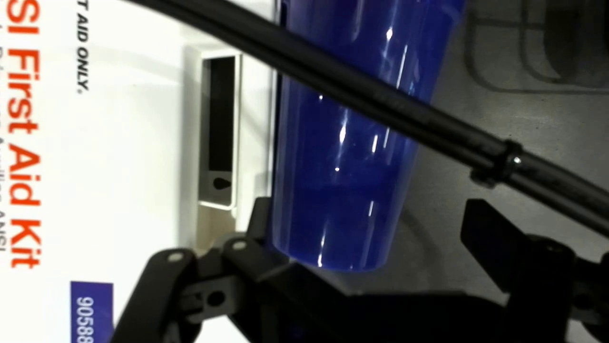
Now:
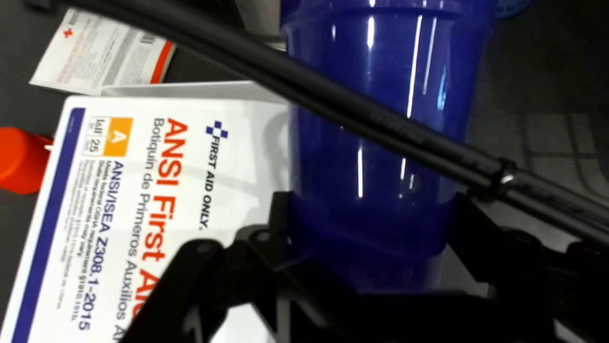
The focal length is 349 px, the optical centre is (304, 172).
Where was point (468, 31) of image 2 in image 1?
moved
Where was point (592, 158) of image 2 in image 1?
[540, 28]
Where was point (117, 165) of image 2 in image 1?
out of view
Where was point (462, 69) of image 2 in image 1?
moved
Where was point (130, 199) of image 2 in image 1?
out of view
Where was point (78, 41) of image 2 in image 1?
out of view
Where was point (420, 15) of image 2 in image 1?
out of view
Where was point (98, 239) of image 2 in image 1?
out of view
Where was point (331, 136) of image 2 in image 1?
moved
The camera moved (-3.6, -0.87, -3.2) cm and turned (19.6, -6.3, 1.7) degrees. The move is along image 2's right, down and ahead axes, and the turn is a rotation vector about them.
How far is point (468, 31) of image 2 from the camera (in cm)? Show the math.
In image 1: it moved, so can't triangulate
Depth by eye ≈ 11.0 cm
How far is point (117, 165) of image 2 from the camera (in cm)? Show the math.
In image 1: out of view, so can't triangulate
Depth by eye ≈ 21.6 cm
